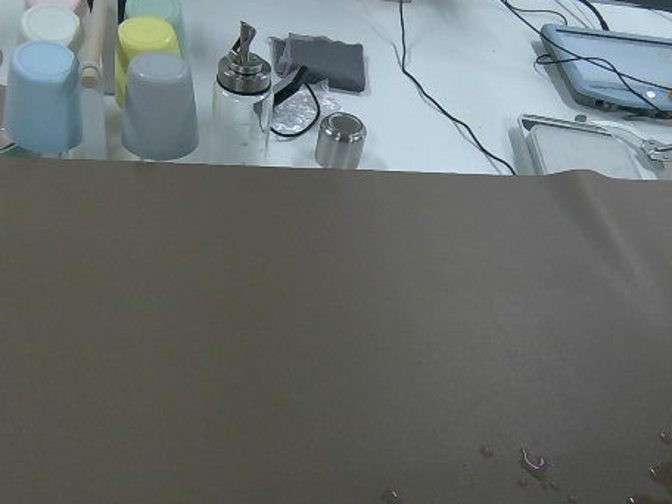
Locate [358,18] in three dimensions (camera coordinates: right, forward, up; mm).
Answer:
(38, 1127, 384)

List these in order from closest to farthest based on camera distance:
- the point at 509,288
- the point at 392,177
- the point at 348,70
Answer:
the point at 509,288, the point at 392,177, the point at 348,70

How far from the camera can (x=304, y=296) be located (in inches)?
21.59

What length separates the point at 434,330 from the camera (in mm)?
548

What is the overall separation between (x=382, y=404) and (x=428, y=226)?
203 millimetres

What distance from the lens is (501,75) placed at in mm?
1082

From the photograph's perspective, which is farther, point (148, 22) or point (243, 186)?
point (148, 22)

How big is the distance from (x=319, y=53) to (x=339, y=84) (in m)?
0.065

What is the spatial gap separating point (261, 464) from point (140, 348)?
122 mm

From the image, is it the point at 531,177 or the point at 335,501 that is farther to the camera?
the point at 531,177

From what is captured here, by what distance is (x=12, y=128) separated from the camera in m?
0.644

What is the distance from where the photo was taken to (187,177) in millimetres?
622

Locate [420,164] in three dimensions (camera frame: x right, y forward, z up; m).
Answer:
(0.109, 0.879, 0.113)

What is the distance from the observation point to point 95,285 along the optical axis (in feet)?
1.708

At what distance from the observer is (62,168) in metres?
0.601

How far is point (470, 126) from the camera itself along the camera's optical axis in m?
0.964

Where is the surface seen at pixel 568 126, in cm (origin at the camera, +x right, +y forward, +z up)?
(32.5, 94.7, 17.6)

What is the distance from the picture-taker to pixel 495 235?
2.113ft

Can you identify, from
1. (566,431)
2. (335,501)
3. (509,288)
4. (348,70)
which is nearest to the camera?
(335,501)

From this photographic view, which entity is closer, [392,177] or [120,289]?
[120,289]

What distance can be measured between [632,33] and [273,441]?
1.137 meters

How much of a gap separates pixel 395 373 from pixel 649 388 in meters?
0.213

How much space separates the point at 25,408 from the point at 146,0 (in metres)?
0.450
